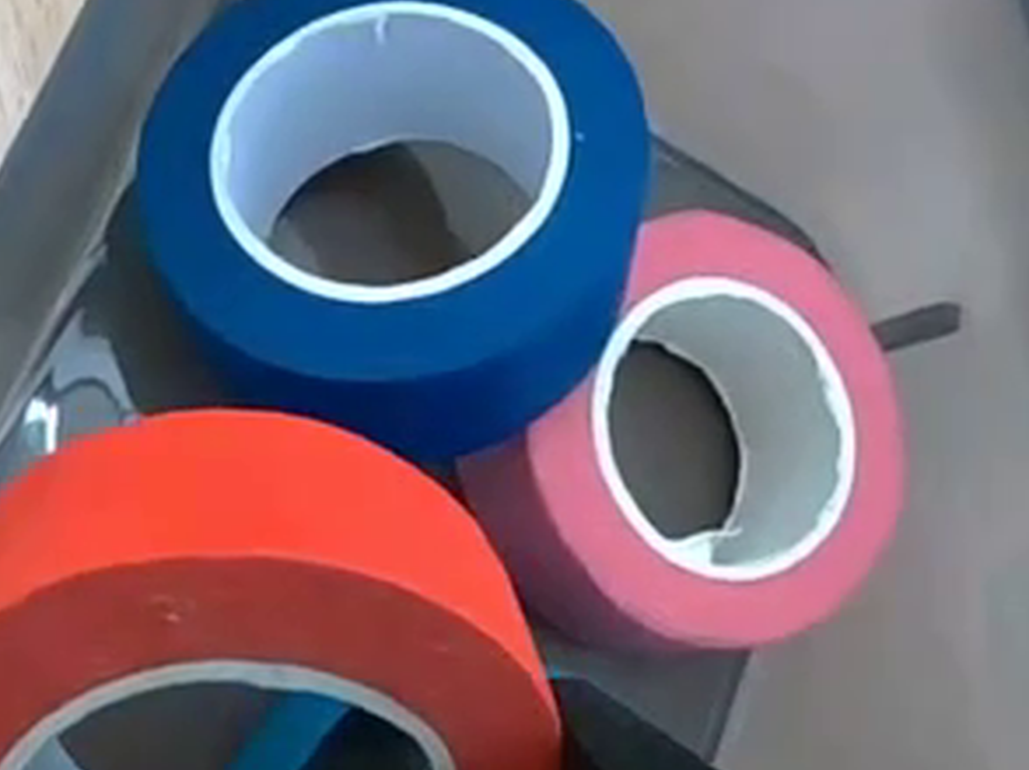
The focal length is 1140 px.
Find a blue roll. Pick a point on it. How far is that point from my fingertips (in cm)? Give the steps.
Where the fingertips would meet: pixel (479, 727), depth ≈ 10.9 cm
Blue roll: pixel (400, 47), depth ≈ 14.1 cm
Ahead = object depth - fingertip depth = 14.1 - 10.9 = 3.2 cm
Right of the fingertips ≈ -0.7 cm
Down from the fingertips ≈ -7.9 cm
Total distance = √(ahead² + right² + down²) = √(3.2² + (-0.7)² + (-7.9)²) = 8.6 cm
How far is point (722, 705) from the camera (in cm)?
18.3
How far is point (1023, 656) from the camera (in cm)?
20.4
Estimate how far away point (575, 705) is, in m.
0.098
